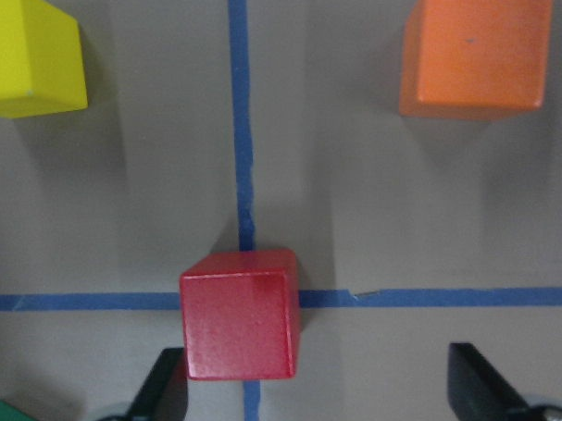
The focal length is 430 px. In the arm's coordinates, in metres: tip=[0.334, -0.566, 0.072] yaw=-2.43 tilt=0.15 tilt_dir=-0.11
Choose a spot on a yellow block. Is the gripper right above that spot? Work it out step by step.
Yellow block: pixel (34, 77)
Going straight down, the gripper lands at: (318, 305)
Gap right in the image ≈ -0.125 m
Gap up in the image ≈ 0.116 m
Image right, in the arm's axes = (cos(yaw), sin(yaw)) = (cos(-2.43), sin(-2.43)) = (-0.757, -0.653)
Image up, in the arm's axes = (-sin(yaw), cos(yaw)) = (0.653, -0.757)
Move = gap right · image right + gap up · image up = -0.125 · (-0.757, -0.653) + 0.116 · (0.653, -0.757) = (0.170, -0.006) m
Goal = tip + move = (0.334, -0.566) + (0.170, -0.006) = (0.504, -0.572) m
Distance to move = √(0.170² + (-0.006)²) = 0.170 m
Lined up (within 0.02 m)? 0.170 ≥ 0.02, so no
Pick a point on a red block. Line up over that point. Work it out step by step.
Red block: pixel (240, 296)
Going straight down, the gripper lands at: (318, 305)
Gap right in the image ≈ -0.033 m
Gap up in the image ≈ 0.015 m
Image right, in the arm's axes = (cos(yaw), sin(yaw)) = (cos(-2.43), sin(-2.43)) = (-0.757, -0.653)
Image up, in the arm's axes = (-sin(yaw), cos(yaw)) = (0.653, -0.757)
Move = gap right · image right + gap up · image up = -0.033 · (-0.757, -0.653) + 0.015 · (0.653, -0.757) = (0.035, 0.010) m
Goal = tip + move = (0.334, -0.566) + (0.035, 0.010) = (0.369, -0.556) m
Distance to move = √(0.035² + 0.010²) = 0.036 m
Lined up to begin with (within 0.02 m)? 0.036 ≥ 0.02, so no
